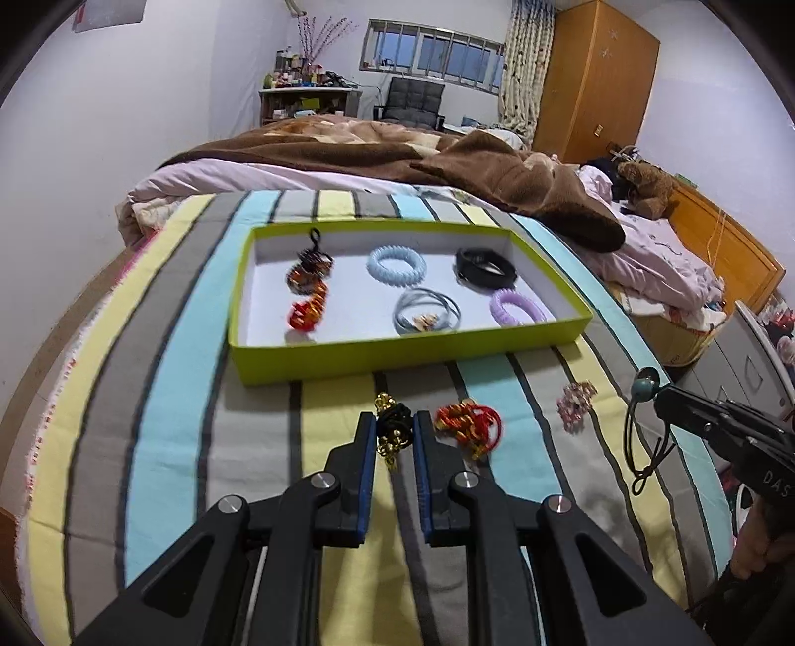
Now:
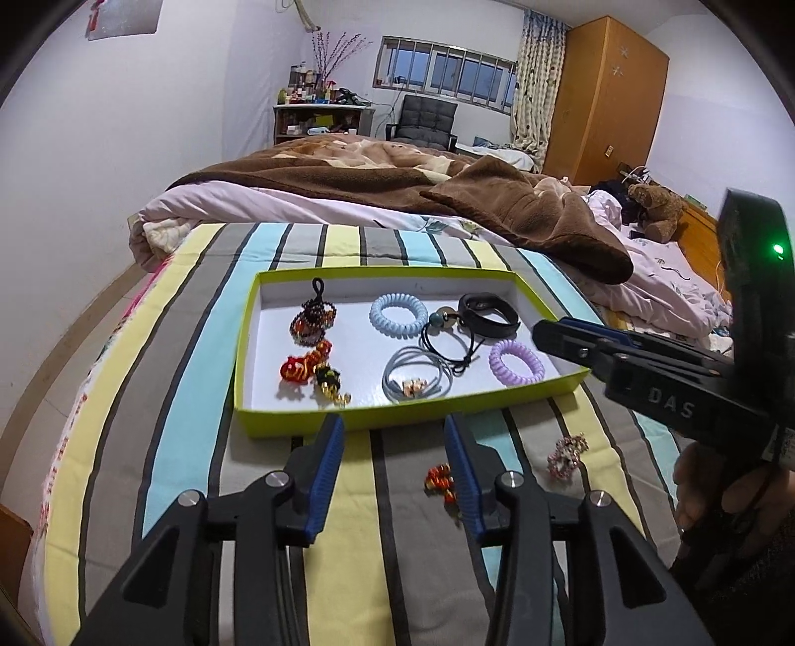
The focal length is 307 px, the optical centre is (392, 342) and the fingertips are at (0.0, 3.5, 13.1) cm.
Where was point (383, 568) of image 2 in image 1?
[396, 519]
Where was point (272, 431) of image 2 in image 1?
[268, 376]
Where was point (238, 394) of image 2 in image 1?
[233, 337]
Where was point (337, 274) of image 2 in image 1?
[333, 227]
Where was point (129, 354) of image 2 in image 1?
[120, 315]
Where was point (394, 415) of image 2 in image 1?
[400, 350]
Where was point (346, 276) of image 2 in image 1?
[342, 229]
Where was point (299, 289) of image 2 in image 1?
[295, 243]
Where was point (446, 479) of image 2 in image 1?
[457, 420]
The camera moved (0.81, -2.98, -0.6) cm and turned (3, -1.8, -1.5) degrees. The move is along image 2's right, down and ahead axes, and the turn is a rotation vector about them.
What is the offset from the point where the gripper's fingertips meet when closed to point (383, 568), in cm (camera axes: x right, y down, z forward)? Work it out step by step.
Same point in image 1: (396, 519)
Lens distortion: too large to triangulate
Estimated depth ≈ 13.3 cm
Right of the camera ≈ -0.5 cm
Down from the camera ≈ 12.2 cm
Offset = (right, down, depth) - fingertips = (-0.5, 12.2, 13.3) - (0.0, 3.5, 13.1) = (-0.5, 8.7, 0.2) cm
Between the fingers? no
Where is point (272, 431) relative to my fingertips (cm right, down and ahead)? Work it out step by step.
Same point in image 1: (268, 376)
Lens distortion: too large to triangulate
Estimated depth ≈ 17.2 cm
Right of the camera ≈ -7.4 cm
Down from the camera ≈ 5.4 cm
Offset = (right, down, depth) - fingertips = (-7.4, 5.4, 17.2) - (0.0, 3.5, 13.1) = (-7.4, 1.9, 4.1) cm
Between the fingers? no
